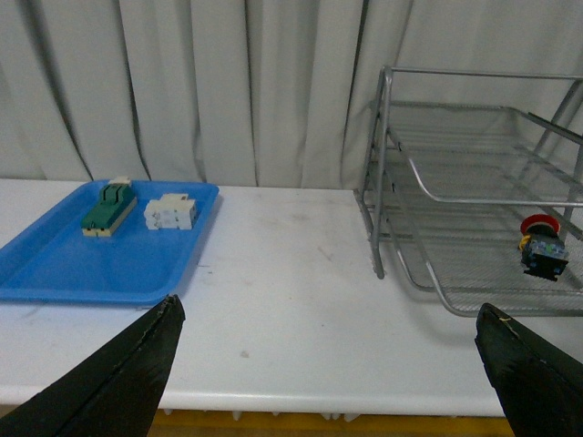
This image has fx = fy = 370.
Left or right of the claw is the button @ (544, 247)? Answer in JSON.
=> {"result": "right"}
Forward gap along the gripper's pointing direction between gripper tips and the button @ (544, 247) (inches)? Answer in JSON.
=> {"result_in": 9.2}
